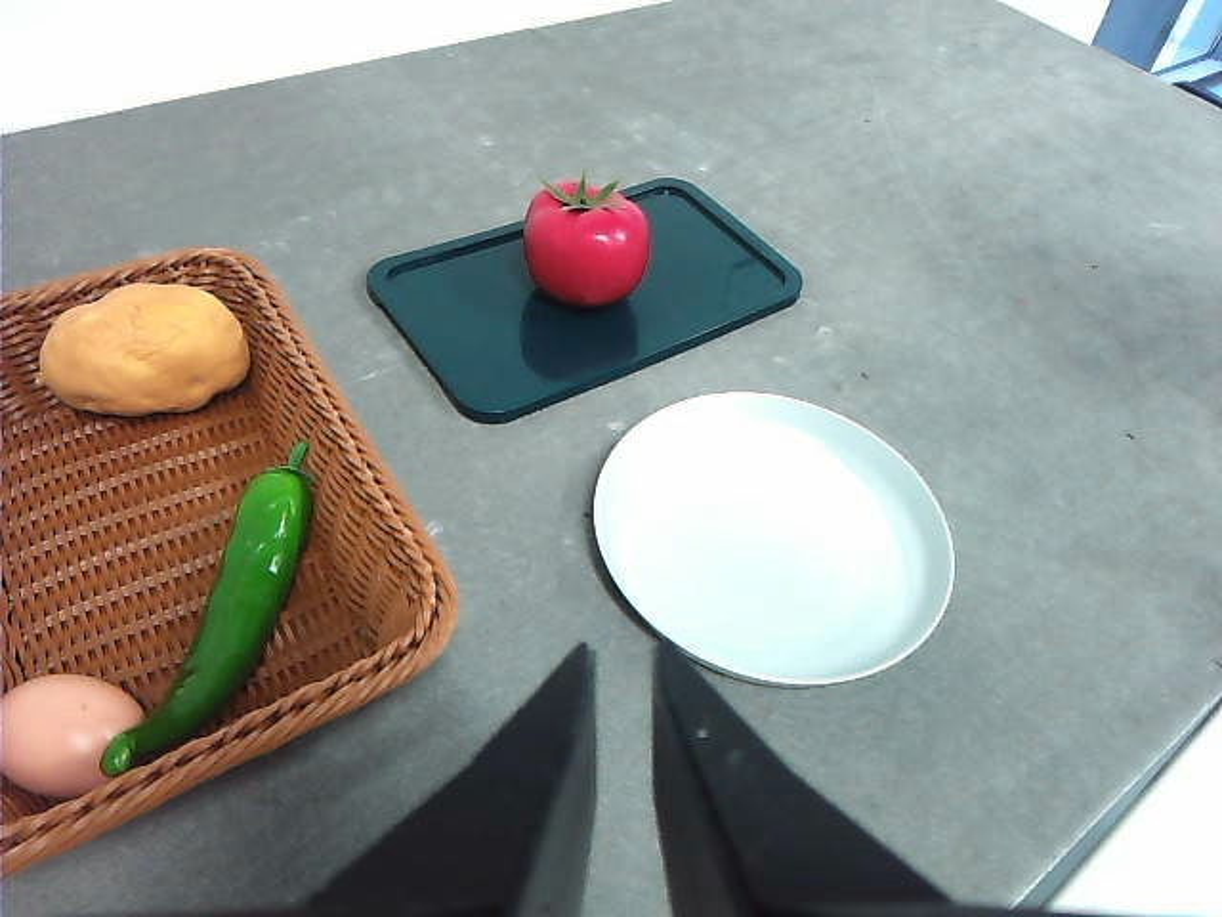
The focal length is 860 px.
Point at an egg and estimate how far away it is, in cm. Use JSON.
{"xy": [58, 730], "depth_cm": 31.5}
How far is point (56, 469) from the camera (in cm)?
43.6
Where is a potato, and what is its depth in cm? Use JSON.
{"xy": [144, 348], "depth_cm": 42.0}
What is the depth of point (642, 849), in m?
0.355
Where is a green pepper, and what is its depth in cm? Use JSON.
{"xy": [239, 602], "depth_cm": 36.7}
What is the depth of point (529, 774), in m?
0.086
